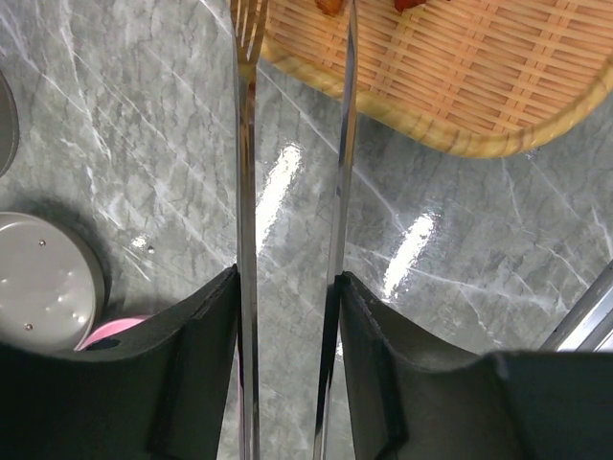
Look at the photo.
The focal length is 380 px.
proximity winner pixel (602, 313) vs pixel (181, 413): Pixel (181, 413).
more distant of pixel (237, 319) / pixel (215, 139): Pixel (215, 139).
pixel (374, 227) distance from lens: 22.9 cm.
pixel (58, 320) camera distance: 27.7 cm.
